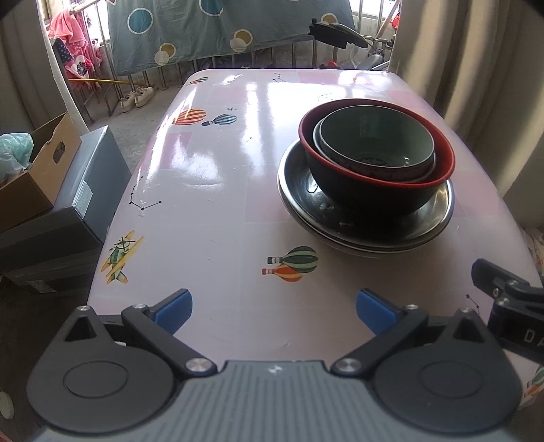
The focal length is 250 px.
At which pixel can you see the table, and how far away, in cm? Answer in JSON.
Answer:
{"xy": [217, 190], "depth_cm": 31.4}

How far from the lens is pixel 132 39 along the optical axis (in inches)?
53.45

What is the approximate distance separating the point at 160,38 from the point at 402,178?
208.6cm

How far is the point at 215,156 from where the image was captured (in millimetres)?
355

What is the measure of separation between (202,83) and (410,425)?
0.671m

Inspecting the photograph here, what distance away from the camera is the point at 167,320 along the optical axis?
10.4 cm

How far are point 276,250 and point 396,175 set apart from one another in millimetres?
139

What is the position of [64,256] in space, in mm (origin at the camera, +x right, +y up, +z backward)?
(-600, -73, -546)

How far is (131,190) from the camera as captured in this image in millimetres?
329

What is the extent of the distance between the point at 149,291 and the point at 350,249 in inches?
7.99

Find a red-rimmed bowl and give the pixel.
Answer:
[367,194]

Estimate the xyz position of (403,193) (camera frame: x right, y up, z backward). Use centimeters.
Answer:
(10.9, 3.1, -19.0)

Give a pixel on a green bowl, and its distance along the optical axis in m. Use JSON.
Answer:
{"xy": [376, 141], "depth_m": 0.283}

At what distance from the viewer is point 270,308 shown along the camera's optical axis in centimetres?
22.6

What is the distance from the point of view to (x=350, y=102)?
0.895 feet

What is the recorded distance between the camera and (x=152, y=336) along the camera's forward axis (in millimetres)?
71

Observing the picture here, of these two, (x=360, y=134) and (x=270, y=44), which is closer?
(x=360, y=134)

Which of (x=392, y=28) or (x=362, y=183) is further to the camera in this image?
(x=392, y=28)

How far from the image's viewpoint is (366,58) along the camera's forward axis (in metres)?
0.954

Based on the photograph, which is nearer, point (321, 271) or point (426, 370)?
point (426, 370)
